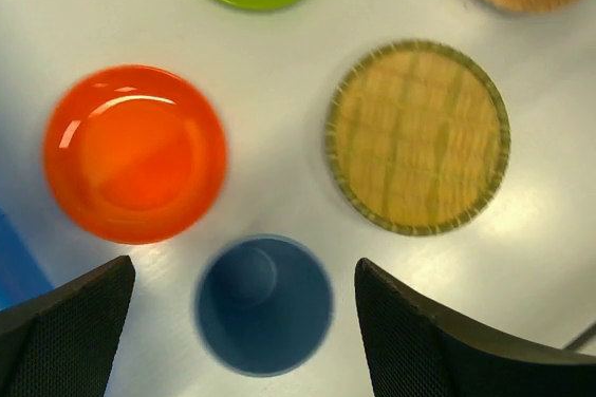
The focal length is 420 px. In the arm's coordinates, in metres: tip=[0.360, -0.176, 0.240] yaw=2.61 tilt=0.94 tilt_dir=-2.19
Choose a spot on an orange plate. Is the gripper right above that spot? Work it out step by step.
Orange plate: at (136, 155)
Where the gripper would land: (221, 249)
Offset right in the picture ~ -0.074 m
Offset up in the picture ~ 0.081 m
Picture right, in the arm's axes = (cos(yaw), sin(yaw)) = (cos(2.61), sin(2.61)) = (-0.862, 0.507)
Picture up, in the arm's axes = (-sin(yaw), cos(yaw)) = (-0.507, -0.862)
Move = offset right * picture right + offset up * picture up = -0.074 * (-0.862, 0.507) + 0.081 * (-0.507, -0.862) = (0.023, -0.107) m
New position = tip + move = (0.360, -0.176) + (0.023, -0.107) = (0.383, -0.283) m
Length of the move = sqrt(0.023**2 + (-0.107)**2) = 0.109 m
Lined up (within 0.02 m)? 0.109 >= 0.02, so no
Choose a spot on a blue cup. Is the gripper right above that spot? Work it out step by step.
Blue cup: at (263, 312)
Where the gripper would land: (221, 249)
Offset right in the picture ~ 0.035 m
Offset up in the picture ~ -0.052 m
Picture right, in the arm's axes = (cos(yaw), sin(yaw)) = (cos(2.61), sin(2.61)) = (-0.862, 0.507)
Picture up, in the arm's axes = (-sin(yaw), cos(yaw)) = (-0.507, -0.862)
Move = offset right * picture right + offset up * picture up = 0.035 * (-0.862, 0.507) + (-0.052) * (-0.507, -0.862) = (-0.004, 0.063) m
New position = tip + move = (0.360, -0.176) + (-0.004, 0.063) = (0.356, -0.113) m
Length of the move = sqrt((-0.004)**2 + 0.063**2) = 0.063 m
Lined up (within 0.02 m)? 0.063 >= 0.02, so no
